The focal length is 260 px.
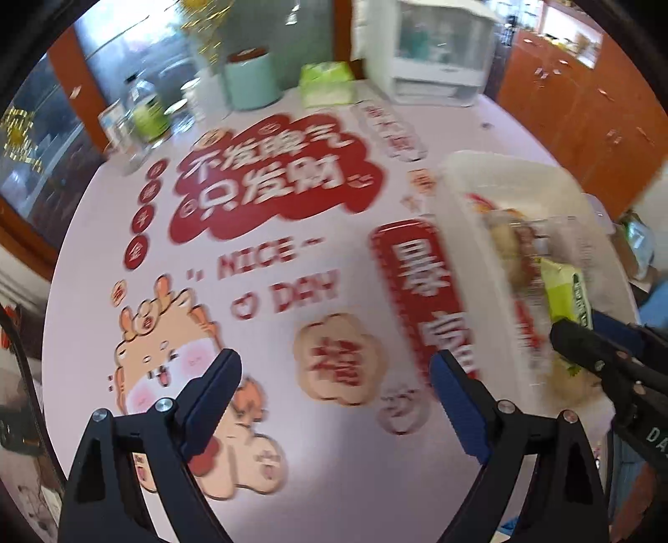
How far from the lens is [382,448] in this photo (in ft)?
0.65

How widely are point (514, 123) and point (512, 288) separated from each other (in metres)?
0.55

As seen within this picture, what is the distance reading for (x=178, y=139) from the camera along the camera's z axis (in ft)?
1.41

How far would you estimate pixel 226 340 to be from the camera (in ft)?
0.81

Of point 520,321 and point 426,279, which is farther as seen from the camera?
point 426,279

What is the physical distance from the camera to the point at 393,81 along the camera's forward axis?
37.8 centimetres

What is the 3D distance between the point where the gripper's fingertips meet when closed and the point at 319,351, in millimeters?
116

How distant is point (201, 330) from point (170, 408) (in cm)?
20.9

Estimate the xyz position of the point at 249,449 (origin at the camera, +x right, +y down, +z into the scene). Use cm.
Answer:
(-8.0, 16.0, 20.1)

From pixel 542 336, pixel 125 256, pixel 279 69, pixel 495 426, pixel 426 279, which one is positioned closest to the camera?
pixel 495 426

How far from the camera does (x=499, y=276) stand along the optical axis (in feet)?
0.57

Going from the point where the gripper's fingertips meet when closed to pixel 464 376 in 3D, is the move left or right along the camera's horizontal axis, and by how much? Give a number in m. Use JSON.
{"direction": "right", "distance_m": 0.053}

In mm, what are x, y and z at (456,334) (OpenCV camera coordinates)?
(129, 53, 242)

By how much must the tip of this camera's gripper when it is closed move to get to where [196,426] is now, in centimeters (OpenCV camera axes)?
(-4.4, 1.2, -6.4)

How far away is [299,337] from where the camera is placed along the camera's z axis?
0.25 m

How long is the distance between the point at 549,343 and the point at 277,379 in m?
0.28

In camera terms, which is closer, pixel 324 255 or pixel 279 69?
pixel 324 255

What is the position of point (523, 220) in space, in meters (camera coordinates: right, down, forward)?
(0.209, -0.068, 0.218)

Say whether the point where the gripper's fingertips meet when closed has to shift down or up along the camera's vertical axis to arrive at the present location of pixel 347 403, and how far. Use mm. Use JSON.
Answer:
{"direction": "down", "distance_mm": 77}

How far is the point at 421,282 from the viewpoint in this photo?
267 mm

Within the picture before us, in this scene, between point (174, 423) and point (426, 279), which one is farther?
point (426, 279)

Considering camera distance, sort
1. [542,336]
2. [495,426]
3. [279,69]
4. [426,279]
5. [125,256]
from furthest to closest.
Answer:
1. [279,69]
2. [125,256]
3. [426,279]
4. [542,336]
5. [495,426]

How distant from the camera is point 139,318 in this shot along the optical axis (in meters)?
0.26

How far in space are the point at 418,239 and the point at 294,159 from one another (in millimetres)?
223

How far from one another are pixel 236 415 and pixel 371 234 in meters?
0.25

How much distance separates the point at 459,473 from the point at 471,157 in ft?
1.12

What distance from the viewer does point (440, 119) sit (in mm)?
412
